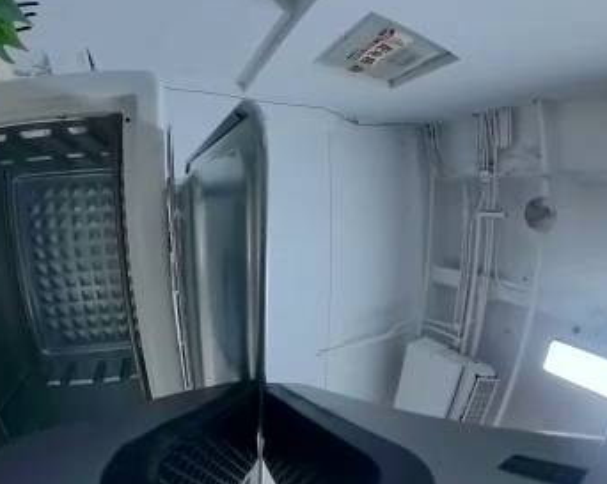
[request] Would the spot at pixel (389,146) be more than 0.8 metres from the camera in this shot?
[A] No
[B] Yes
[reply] [B]
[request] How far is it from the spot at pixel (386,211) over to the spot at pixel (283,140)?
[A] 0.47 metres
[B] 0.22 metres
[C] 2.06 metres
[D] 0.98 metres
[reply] [D]
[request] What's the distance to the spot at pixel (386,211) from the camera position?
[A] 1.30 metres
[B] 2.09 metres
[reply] [B]
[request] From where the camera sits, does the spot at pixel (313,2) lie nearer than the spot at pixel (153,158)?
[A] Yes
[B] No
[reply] [B]
